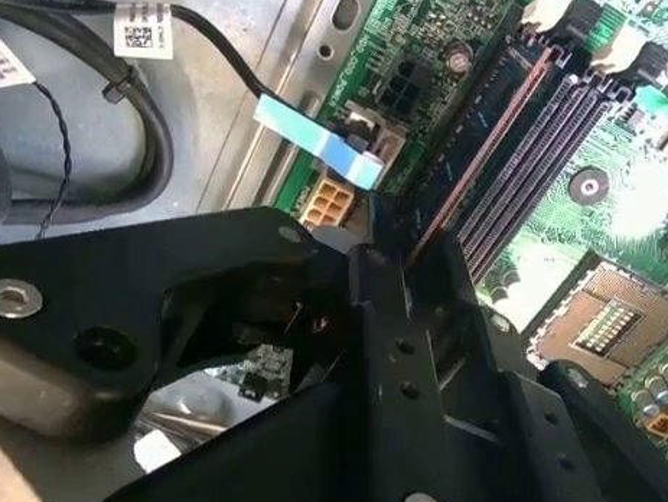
I want to know how far the point at x=511, y=26 is from the camera. A rough figure will do.
About 140 mm.

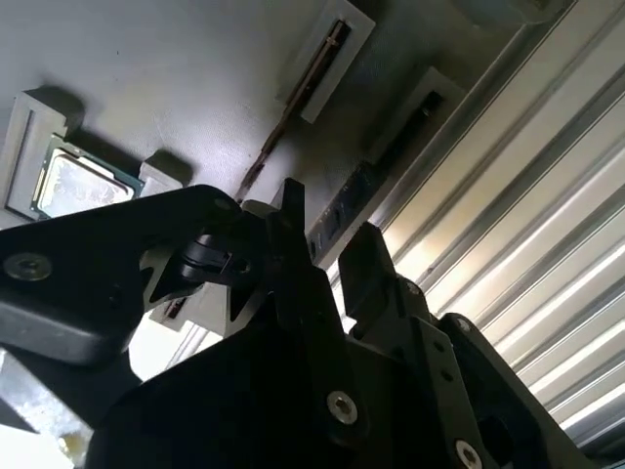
I want to know how far the point at x=333, y=246 is from the camera. A rough figure will do.
About 154 mm.

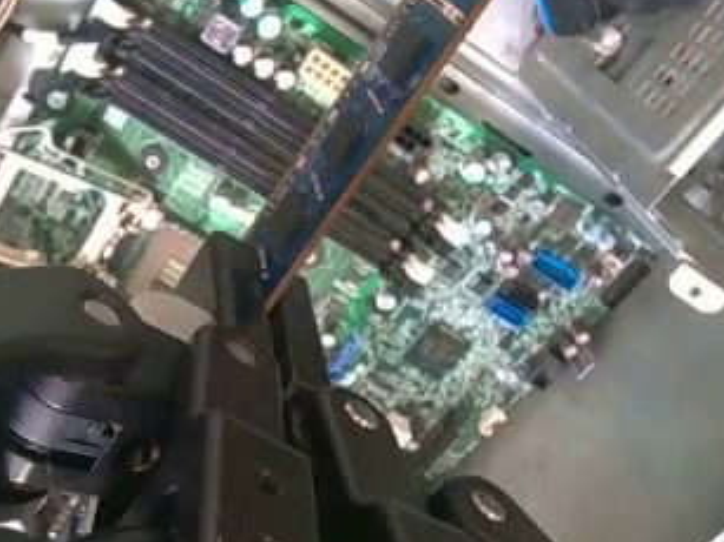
I want to know how far the point at x=265, y=380 is from the camera. A rough figure will do.
About 120 mm.

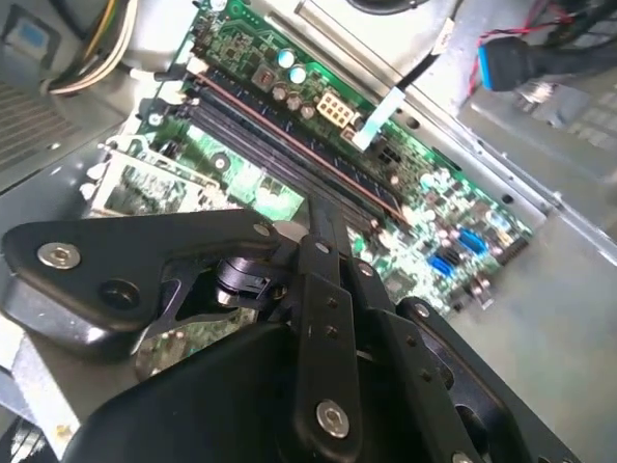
I want to know how far the point at x=291, y=239 is from the camera. A rough figure will do.
About 127 mm.

